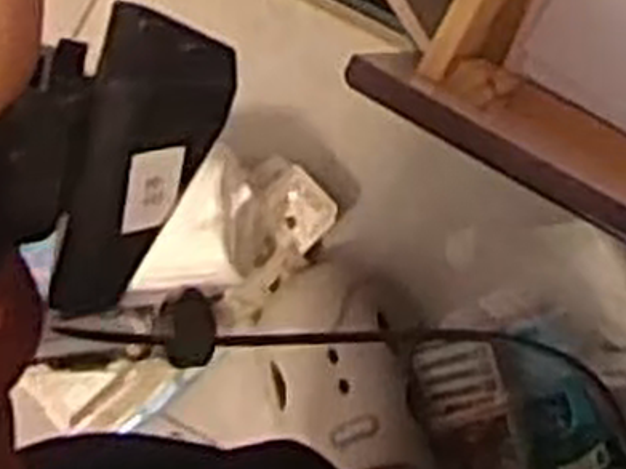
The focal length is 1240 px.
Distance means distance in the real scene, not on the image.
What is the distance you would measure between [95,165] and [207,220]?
51.7 cm

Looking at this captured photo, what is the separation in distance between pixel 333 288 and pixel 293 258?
4.3 cm

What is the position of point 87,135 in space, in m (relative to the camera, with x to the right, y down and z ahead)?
(-0.048, -0.022, 0.275)

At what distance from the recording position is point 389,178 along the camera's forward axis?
895mm

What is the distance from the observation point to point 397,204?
0.90m

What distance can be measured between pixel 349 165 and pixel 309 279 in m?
0.10

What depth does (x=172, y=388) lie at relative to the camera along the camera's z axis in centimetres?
88.5

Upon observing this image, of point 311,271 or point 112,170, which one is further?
point 311,271

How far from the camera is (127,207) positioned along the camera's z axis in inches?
11.18

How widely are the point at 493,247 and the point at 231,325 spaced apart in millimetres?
187

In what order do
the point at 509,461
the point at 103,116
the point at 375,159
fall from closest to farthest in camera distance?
1. the point at 103,116
2. the point at 509,461
3. the point at 375,159

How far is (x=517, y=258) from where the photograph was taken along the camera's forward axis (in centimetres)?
85.5

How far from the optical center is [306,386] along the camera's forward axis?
0.81 m

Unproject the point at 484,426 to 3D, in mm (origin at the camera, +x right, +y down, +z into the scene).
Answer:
(111, 123, 806)

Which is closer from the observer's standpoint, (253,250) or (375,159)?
(253,250)

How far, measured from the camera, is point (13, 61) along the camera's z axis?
251 mm

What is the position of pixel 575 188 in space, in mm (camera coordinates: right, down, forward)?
(115, -20, 536)

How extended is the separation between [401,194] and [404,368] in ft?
0.48

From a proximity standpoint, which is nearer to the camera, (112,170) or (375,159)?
(112,170)

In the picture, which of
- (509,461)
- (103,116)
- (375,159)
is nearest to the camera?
(103,116)

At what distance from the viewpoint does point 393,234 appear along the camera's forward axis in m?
0.90

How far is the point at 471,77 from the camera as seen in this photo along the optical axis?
585 mm

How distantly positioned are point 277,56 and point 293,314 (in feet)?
0.59
